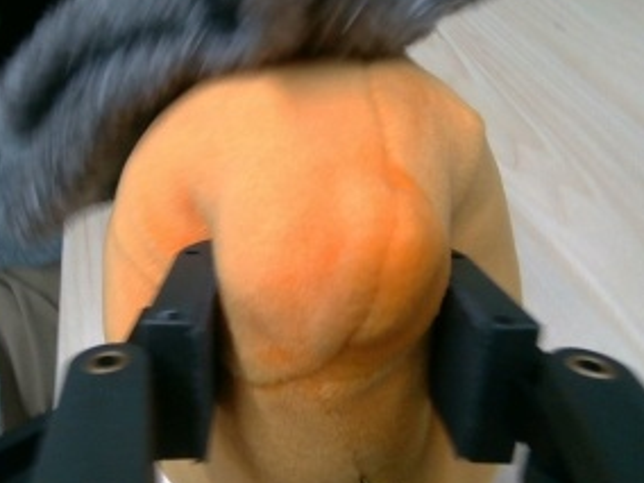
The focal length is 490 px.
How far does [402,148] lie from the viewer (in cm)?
8.2

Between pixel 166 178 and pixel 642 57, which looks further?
pixel 642 57

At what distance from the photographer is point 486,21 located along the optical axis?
1.233 feet

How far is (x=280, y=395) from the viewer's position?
0.075m

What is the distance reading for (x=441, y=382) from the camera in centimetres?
8.5

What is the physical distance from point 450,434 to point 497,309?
0.022m

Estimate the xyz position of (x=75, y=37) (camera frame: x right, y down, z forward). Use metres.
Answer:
(-0.058, -0.048, 0.110)

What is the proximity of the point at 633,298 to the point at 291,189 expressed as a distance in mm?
197

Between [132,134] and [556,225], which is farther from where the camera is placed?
[556,225]

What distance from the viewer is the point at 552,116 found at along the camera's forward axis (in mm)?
299

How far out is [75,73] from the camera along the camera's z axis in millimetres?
114

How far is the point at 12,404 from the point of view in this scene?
0.890ft

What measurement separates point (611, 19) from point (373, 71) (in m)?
0.363

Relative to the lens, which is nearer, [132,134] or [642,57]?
[132,134]

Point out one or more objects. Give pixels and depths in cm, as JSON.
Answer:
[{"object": "orange toy", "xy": [323, 198], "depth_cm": 7.4}, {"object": "cloth", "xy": [187, 28], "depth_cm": 10.1}]

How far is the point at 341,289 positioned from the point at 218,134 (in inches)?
1.40

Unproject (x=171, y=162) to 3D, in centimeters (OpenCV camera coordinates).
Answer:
(-2.7, -1.4, 8.6)

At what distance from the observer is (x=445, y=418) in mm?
83
